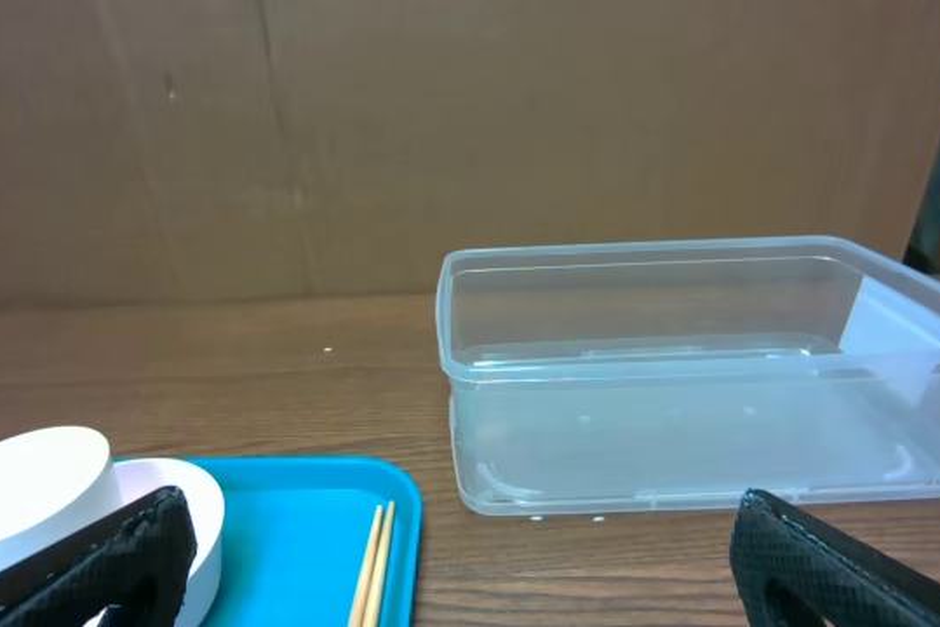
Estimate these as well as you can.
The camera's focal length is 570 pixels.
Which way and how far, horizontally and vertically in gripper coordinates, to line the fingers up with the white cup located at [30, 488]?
left: 0.188 m, down: 0.100 m
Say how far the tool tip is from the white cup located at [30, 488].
0.243 m
